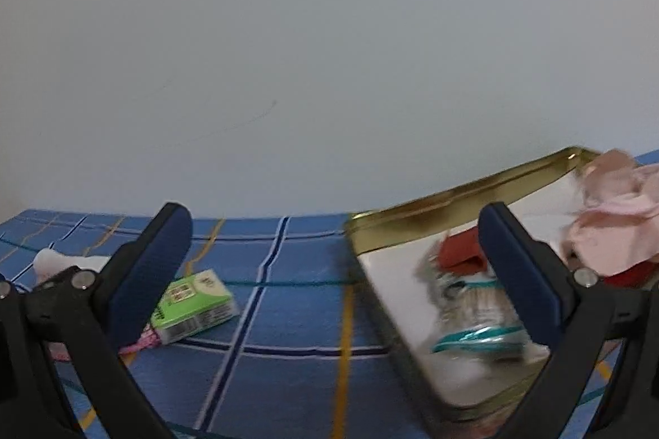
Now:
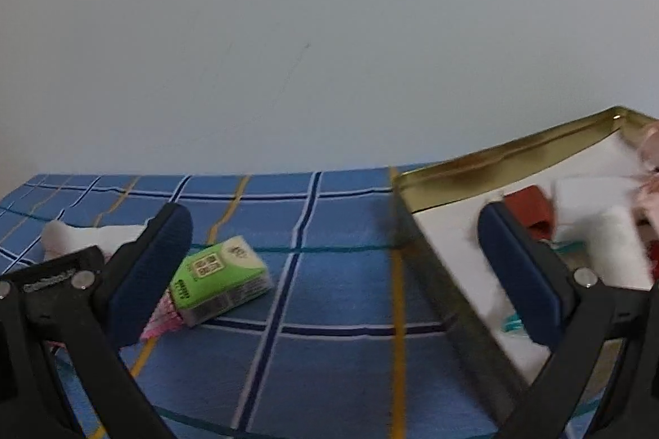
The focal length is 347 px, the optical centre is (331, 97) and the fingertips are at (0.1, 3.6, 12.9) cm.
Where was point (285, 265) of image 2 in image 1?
[250, 296]
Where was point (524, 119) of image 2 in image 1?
[479, 164]
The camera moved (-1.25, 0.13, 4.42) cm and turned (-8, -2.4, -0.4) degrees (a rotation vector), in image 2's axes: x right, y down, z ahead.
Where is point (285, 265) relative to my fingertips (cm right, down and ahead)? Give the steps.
Match in image 1: (250, 296)
Lens distortion: too large to triangulate
Estimated depth ≈ 22.2 cm
Right of the camera ≈ -3.2 cm
Down from the camera ≈ 11.8 cm
Offset = (right, down, depth) - fingertips = (-3.2, 11.8, 22.2) - (0.1, 3.6, 12.9) = (-3.3, 8.2, 9.3) cm
Is that point where the fingertips would close? no
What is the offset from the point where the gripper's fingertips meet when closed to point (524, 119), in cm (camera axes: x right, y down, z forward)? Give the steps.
Match in image 1: (479, 164)
Lens distortion: too large to triangulate
Estimated depth ≈ 27.1 cm
Right of the camera ≈ 17.0 cm
Down from the camera ≈ 1.9 cm
Offset = (right, down, depth) - fingertips = (17.0, 1.9, 27.1) - (0.1, 3.6, 12.9) = (16.9, -1.7, 14.2) cm
Is that point where the fingertips would close? no
